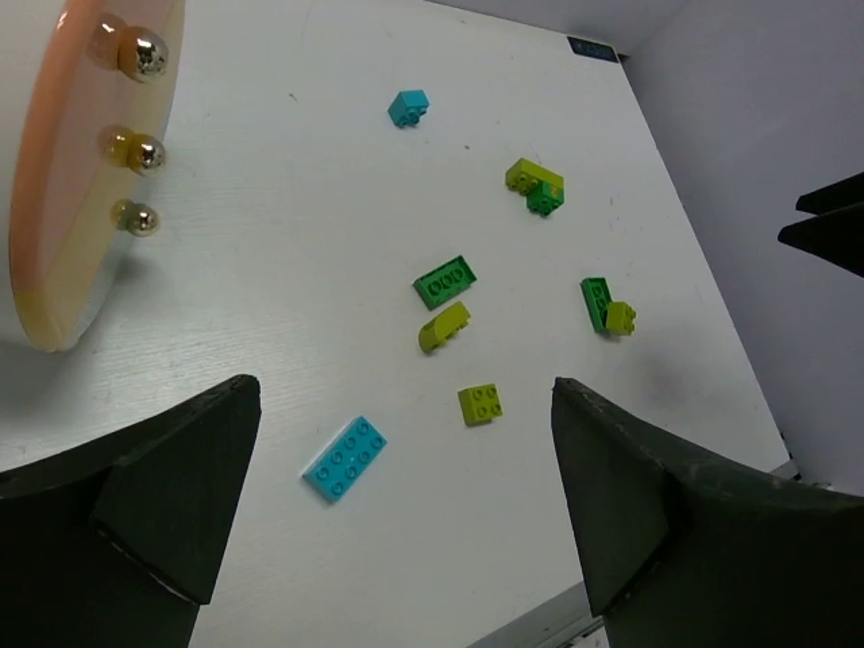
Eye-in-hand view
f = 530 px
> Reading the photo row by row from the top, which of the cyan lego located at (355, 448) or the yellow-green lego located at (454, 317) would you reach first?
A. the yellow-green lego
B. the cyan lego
A.
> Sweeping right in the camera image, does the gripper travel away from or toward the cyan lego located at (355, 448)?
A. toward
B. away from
B.
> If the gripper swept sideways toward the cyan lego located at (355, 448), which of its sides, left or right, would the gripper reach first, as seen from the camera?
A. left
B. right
B.
